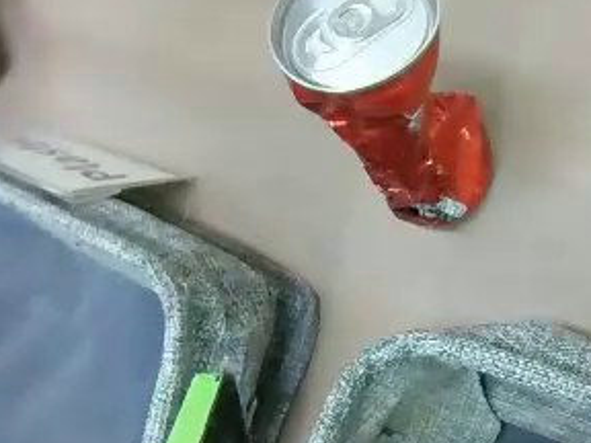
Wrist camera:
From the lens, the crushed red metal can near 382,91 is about 209 mm away.
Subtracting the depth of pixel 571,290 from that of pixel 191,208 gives 90 mm.
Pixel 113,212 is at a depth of 313 mm.
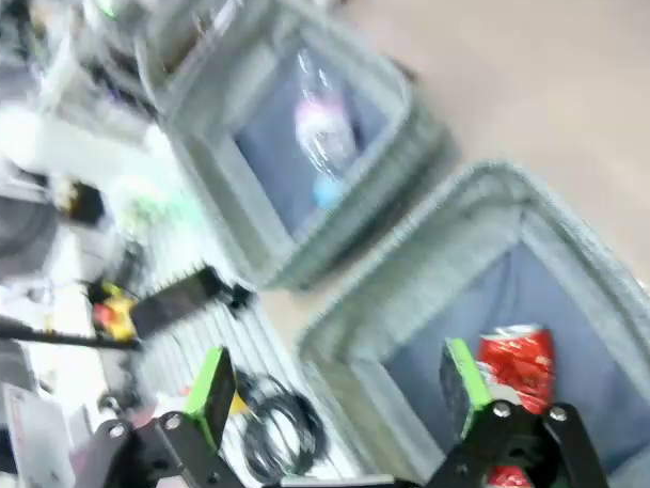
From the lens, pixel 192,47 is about 643 mm away.
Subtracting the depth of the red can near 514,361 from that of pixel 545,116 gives 59 mm.
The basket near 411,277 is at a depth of 316 mm.
